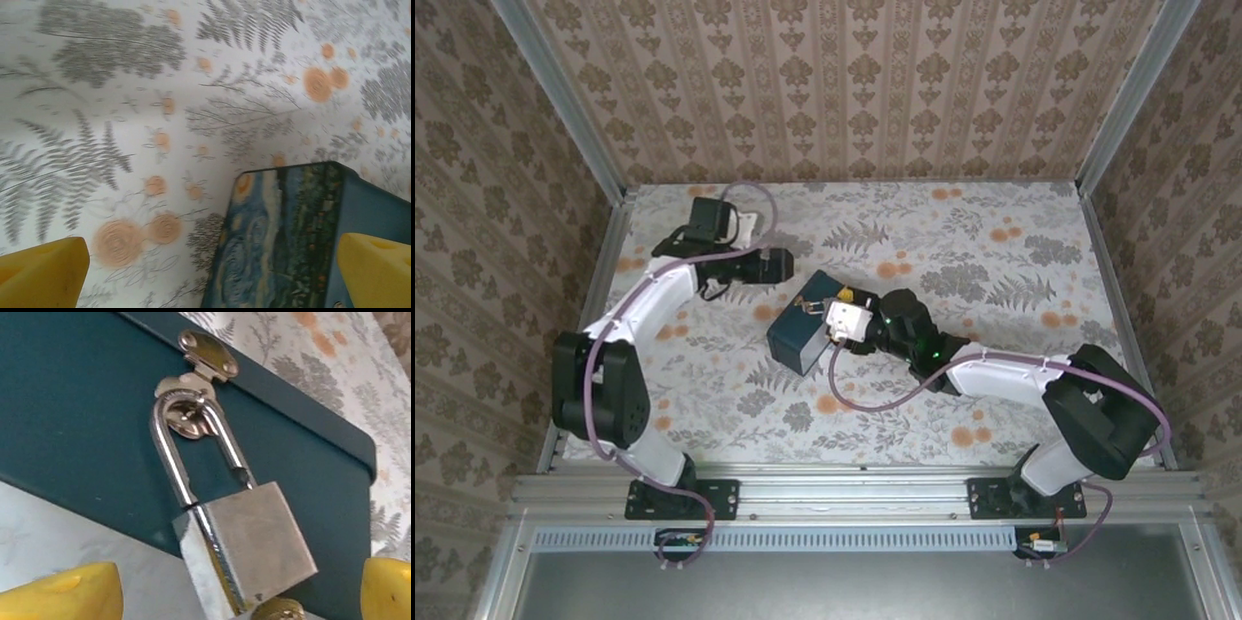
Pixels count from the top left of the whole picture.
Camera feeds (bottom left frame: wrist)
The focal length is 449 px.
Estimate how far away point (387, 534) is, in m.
0.369
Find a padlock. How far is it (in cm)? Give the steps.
Position in the image: (251, 543)
Edges: (168, 391), (264, 599)
Size in pixels = sqrt((264 - 168)^2 + (599 - 391)^2) = 229 px
Actual size ≈ 6.0 cm
Depth = focal length * actual size / size in pixels = 449 * 6.0 / 229 = 11.8 cm
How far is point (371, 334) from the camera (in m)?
0.550
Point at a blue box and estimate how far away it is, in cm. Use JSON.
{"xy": [16, 332], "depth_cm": 11.5}
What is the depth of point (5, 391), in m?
0.106
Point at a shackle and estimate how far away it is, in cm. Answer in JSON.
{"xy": [167, 446], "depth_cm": 11.6}
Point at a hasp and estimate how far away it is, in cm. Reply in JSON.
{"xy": [208, 354], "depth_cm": 14.6}
